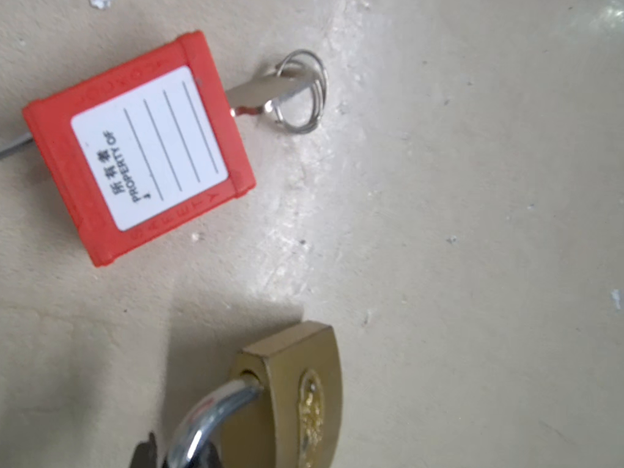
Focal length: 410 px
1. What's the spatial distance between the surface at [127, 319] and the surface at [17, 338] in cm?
3.1 centimeters
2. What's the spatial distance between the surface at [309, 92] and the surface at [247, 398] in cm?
8.6 centimeters
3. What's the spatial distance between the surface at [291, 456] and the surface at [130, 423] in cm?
4.9 centimeters
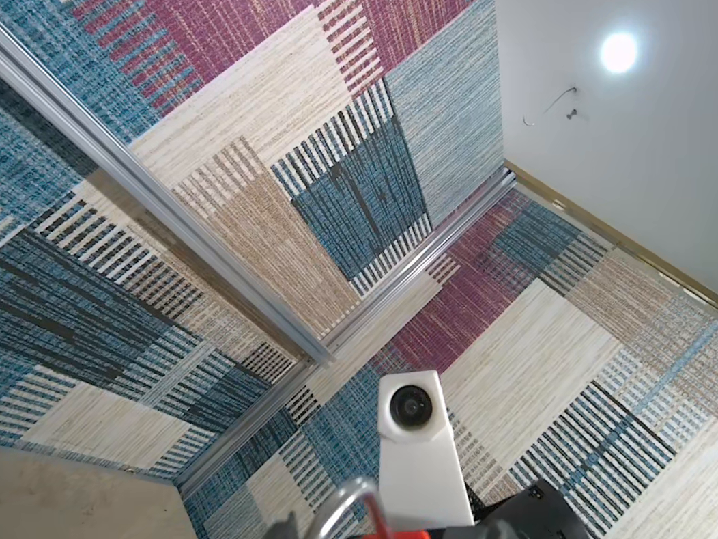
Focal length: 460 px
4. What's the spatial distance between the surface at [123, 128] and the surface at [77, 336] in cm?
29.1 centimeters
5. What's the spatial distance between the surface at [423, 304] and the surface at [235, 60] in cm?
57.9 centimeters
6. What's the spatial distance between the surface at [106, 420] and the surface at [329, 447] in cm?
38.9 centimeters
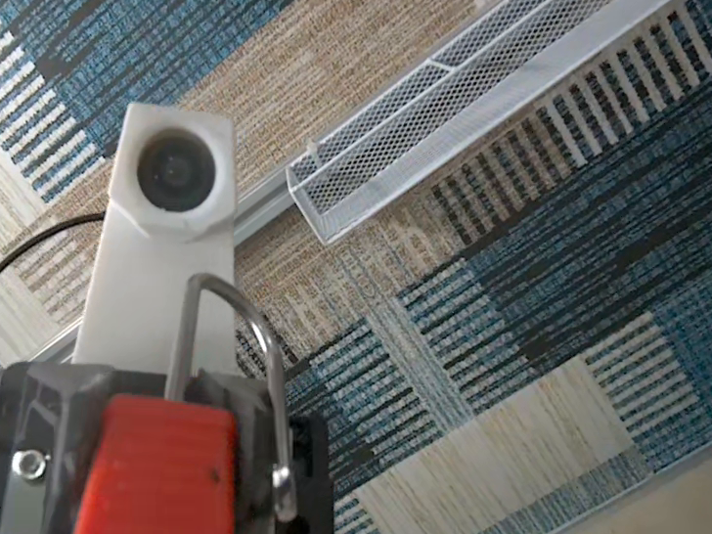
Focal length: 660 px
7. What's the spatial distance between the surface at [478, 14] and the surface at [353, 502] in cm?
44.8 centimeters
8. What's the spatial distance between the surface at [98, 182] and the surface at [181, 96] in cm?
10.5 centimeters
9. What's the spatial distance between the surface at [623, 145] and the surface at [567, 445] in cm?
27.0 centimeters
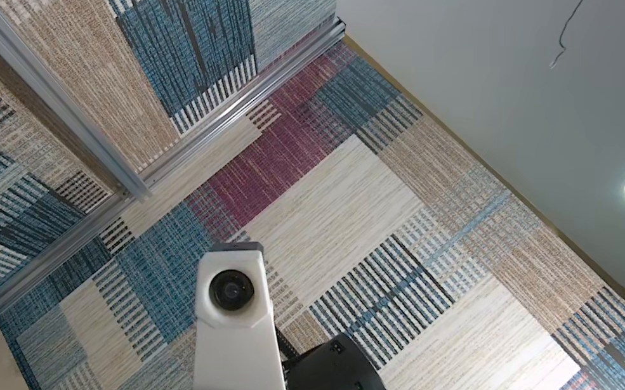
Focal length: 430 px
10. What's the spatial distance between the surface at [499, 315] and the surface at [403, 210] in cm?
24.0 centimeters
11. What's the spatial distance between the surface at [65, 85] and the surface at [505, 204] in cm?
79.3 centimeters
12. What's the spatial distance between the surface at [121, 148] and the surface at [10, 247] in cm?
28.4 centimeters
